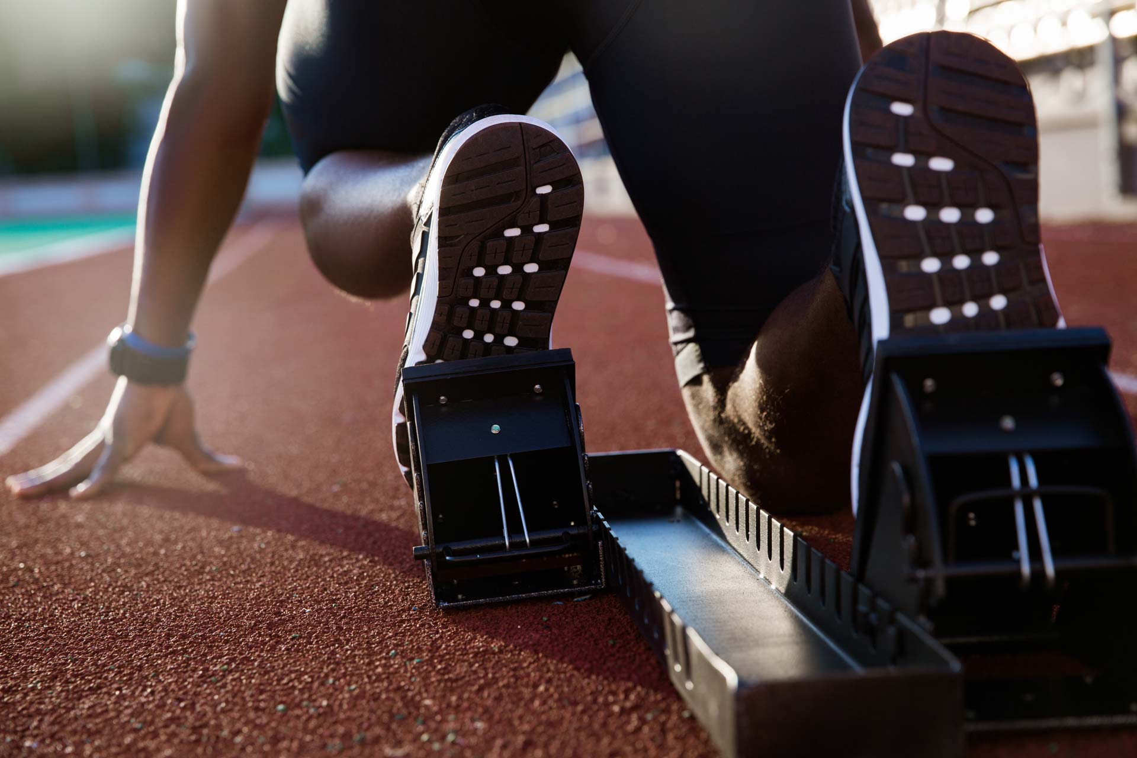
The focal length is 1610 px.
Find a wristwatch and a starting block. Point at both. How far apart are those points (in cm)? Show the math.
Wristwatch: pixel (147, 358), depth ≈ 145.4 cm
Starting block: pixel (500, 478), depth ≈ 107.4 cm
Gap across the image ≈ 34.5 cm
Depth gap = 145.4 - 107.4 = 38.0 cm
Straight-line distance = √(gap across the image² + depth gap²) = √(34.5² + 38.0²) = 51.3 cm
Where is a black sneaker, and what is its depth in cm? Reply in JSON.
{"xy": [940, 199], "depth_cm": 94.2}
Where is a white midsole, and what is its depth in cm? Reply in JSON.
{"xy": [879, 283], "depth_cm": 93.3}
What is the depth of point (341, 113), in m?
1.36
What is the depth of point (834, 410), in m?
1.20
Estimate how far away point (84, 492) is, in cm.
149.8
